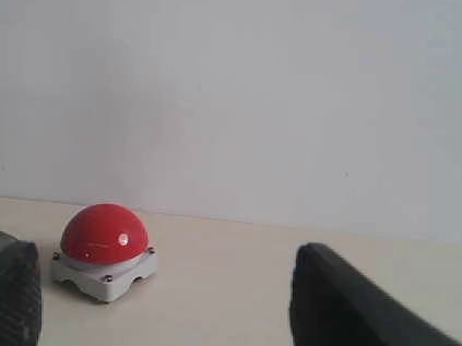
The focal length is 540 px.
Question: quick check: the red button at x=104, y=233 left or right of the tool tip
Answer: The answer is left.

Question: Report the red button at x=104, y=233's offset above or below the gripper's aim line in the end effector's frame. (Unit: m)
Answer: Go 0.203 m down.

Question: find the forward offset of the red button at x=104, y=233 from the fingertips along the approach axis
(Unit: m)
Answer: It's 0.359 m.

